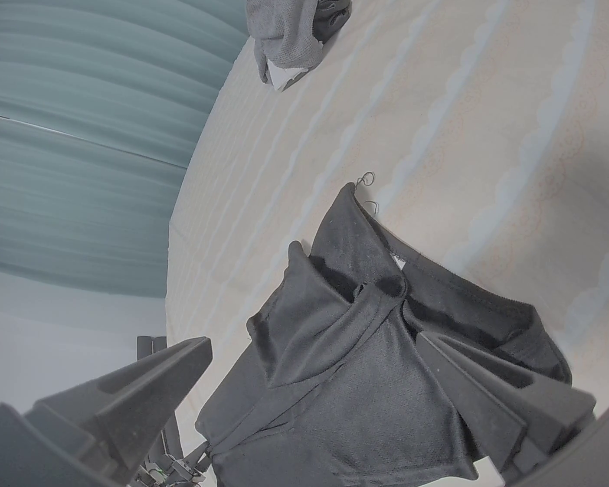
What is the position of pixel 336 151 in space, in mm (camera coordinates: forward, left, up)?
(224, -34, 96)

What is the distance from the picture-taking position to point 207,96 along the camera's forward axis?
1186 mm

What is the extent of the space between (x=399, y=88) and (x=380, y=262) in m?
0.159

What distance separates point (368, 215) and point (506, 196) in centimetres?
10.4

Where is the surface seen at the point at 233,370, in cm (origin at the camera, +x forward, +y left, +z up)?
(31.6, 11.0, -19.6)

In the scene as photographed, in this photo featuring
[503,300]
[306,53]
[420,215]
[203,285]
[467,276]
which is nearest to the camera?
[503,300]

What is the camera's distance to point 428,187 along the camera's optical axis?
0.146 m

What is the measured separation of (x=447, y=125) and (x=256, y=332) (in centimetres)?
27.9

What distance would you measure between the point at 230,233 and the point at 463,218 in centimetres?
38.3

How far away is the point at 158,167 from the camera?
4.499 feet

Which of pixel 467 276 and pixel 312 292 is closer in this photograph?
pixel 467 276

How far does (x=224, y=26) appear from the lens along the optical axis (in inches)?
36.47

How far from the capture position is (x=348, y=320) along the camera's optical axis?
6.33 inches

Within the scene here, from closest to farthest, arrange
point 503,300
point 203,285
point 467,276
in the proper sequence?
point 503,300, point 467,276, point 203,285

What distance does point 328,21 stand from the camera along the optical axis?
9.56 inches

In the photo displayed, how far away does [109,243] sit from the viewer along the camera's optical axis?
1.576m

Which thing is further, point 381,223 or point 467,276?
point 381,223

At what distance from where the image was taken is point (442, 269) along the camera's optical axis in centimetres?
13.1

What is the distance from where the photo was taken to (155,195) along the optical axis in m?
1.497

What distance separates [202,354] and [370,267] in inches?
4.86

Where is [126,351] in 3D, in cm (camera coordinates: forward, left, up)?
(180.0, 179.0, -110.8)

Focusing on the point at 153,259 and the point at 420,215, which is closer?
the point at 420,215

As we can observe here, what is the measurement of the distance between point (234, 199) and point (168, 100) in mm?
1255
